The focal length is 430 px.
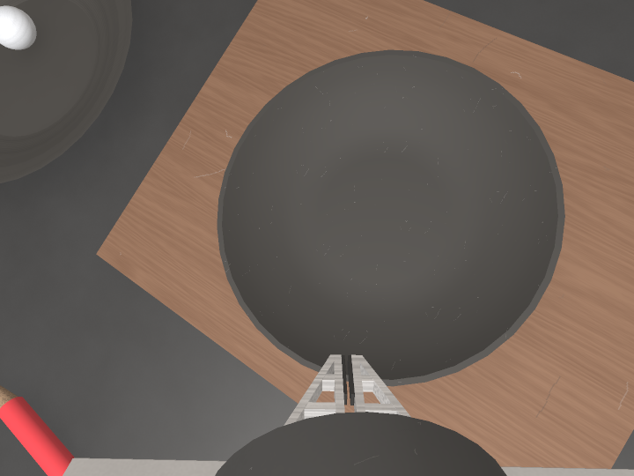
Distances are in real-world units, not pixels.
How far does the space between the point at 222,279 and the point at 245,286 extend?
0.131 feet

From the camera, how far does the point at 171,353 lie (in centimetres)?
27.1

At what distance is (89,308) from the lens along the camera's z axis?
289 millimetres

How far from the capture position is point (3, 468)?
0.925 ft

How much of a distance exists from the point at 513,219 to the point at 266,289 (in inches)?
5.38

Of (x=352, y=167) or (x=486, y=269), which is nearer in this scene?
(x=486, y=269)

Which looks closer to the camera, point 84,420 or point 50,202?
point 84,420

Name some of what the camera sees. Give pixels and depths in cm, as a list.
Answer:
- ball [16,28]: 31.3 cm
- marker [33,434]: 26.6 cm
- bowl [391,215]: 25.0 cm
- plate [59,78]: 32.4 cm

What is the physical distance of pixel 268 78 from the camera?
0.29m

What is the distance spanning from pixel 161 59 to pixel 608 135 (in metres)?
0.29

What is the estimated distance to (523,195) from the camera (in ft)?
0.73

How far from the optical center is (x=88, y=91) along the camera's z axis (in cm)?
31.2

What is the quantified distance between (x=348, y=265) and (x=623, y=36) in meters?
0.20

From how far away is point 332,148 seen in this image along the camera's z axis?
10.35 inches

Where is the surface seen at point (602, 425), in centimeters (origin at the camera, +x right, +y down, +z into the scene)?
(14.1, 9.2, 21.3)

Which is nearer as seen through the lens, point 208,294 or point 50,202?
point 208,294

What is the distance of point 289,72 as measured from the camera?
28.5cm

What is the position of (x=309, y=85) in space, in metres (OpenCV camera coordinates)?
(-0.004, -0.087, 0.247)
